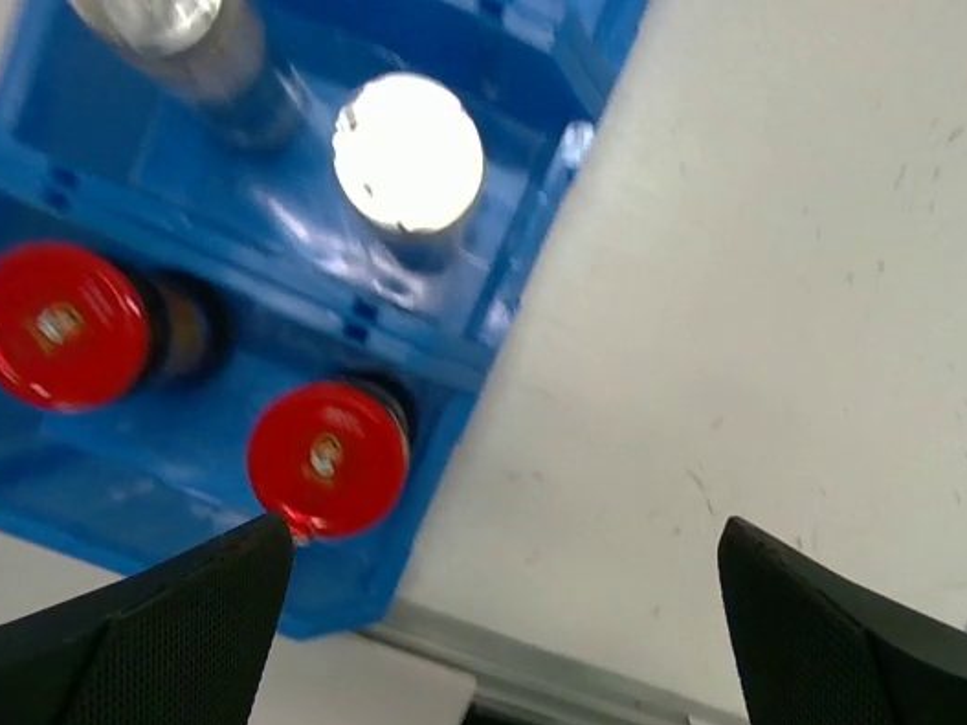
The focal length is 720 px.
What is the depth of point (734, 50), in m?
0.42
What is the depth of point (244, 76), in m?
0.30
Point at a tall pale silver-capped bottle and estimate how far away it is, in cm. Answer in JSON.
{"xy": [208, 50], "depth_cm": 27.0}
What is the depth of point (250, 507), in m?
0.44
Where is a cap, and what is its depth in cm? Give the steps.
Pixel: (61, 334)
Opposite edges: (59, 243), (59, 410)
Size in the image = 410 − 243 = 167 px
Real size ≈ 6.6 cm
Depth = focal length × real size / size in the image = 720 × 6.6 / 167 = 28.5 cm
